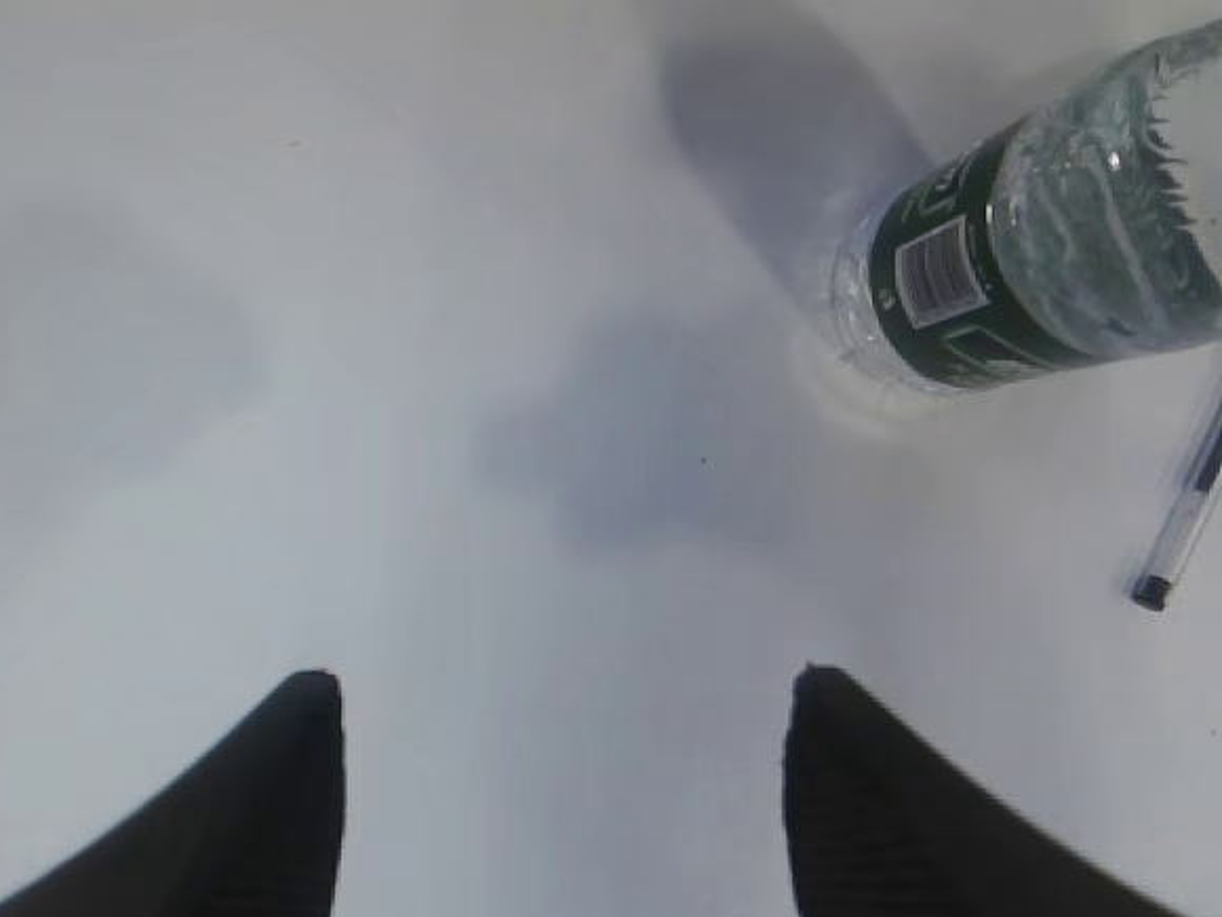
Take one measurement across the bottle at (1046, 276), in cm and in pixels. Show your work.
Actual size ≈ 5.3 cm
Endpoints: (1017, 124), (1065, 368)
Size in the image = sqrt((1065 - 1017)^2 + (368 - 124)^2) = 249 px
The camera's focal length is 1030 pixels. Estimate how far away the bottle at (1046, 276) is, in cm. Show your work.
Distance = focal length * actual size / size in the image = 1030 * 5.3 / 249 = 21.9 cm
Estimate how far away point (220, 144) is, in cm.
26.2
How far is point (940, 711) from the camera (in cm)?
29.7
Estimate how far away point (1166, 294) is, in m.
0.19
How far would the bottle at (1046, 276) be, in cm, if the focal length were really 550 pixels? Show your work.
Distance = focal length * actual size / size in the image = 550 * 5.3 / 249 = 11.7 cm
